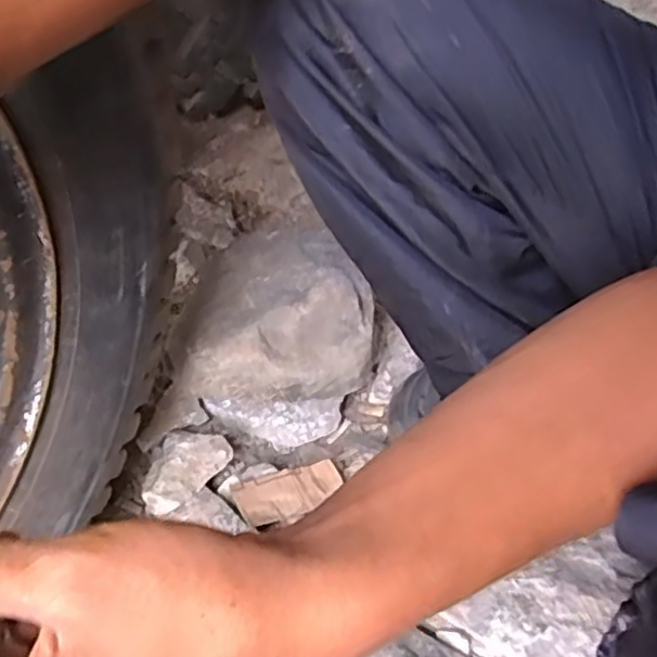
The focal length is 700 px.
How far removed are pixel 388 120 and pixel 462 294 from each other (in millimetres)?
146

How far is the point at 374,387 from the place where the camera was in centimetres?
73.6

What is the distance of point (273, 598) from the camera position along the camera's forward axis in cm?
19.9

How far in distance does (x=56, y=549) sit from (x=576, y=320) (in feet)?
0.706

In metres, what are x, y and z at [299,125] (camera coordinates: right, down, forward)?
(-0.019, -0.131, 0.452)

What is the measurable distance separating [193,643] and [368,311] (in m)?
0.494

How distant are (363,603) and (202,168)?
90.4 cm

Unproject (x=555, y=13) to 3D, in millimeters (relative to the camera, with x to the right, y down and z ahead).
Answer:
(136, -190, 432)

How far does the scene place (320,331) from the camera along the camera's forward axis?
0.648 meters

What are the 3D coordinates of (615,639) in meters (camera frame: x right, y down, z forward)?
(0.173, 0.189, 0.439)

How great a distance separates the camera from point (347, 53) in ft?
1.282

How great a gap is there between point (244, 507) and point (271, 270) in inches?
8.99

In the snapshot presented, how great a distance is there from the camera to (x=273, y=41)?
1.347 ft

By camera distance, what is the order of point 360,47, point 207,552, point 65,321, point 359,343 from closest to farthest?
point 207,552 → point 360,47 → point 65,321 → point 359,343

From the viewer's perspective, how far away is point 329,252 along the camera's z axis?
2.317 feet

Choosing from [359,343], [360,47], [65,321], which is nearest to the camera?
[360,47]

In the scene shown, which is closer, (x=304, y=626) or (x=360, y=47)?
(x=304, y=626)

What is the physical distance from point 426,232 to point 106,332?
0.738 ft

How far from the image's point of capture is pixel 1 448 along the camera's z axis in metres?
0.447

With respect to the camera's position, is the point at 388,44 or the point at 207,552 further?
the point at 388,44

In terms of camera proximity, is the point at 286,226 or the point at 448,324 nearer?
the point at 448,324

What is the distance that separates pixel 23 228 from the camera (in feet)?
1.305

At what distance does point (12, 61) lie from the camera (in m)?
0.254
